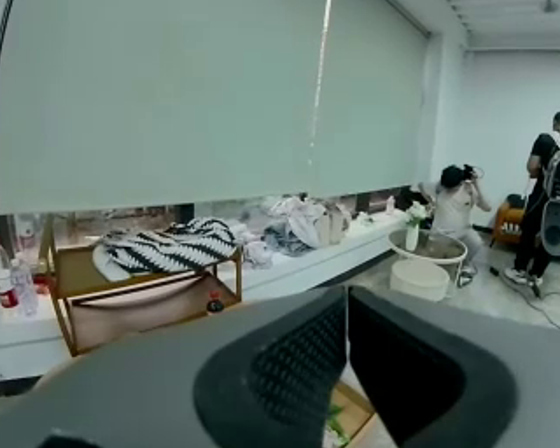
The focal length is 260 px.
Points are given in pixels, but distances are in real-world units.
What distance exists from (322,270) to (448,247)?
3.200 ft

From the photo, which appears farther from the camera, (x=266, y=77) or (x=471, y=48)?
(x=471, y=48)

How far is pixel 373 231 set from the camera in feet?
7.259

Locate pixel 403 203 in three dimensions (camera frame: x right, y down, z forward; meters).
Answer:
(1.333, -0.185, 2.686)

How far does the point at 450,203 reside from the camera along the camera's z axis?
1989 mm

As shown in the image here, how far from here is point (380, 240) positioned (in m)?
2.342

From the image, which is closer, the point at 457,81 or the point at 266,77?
the point at 266,77

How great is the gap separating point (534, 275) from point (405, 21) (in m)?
2.778

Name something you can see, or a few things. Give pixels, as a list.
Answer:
- drawer (354, 415)

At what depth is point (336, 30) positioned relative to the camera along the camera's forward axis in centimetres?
153.4

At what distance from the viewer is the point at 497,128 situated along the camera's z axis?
252.1cm

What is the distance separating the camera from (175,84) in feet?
3.779

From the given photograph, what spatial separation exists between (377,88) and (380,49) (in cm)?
35.9

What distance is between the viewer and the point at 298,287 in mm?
1821

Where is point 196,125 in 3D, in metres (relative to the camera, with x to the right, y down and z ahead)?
(-0.432, -0.476, 1.284)

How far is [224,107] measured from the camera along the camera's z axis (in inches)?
52.26

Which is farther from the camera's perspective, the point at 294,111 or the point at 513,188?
the point at 513,188

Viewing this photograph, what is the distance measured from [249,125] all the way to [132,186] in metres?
0.683
